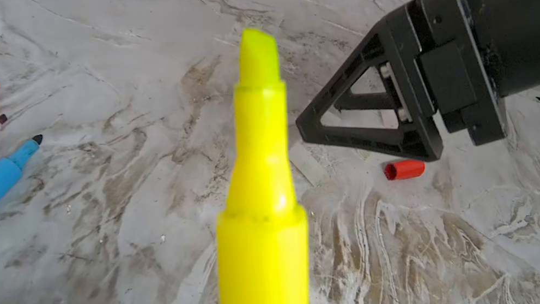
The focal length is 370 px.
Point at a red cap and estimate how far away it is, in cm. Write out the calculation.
Position in the image: (402, 171)
Endpoints: (384, 172), (424, 166)
Size in pixels = √((424 - 384)² + (172 - 166)²) = 40 px
Physical size ≈ 3.9 cm
Distance from the camera = focal length · physical size / size in pixels = 370 · 3.9 / 40 = 36.1 cm
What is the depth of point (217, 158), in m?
0.286
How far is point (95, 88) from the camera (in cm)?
28.0
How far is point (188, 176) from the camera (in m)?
0.269
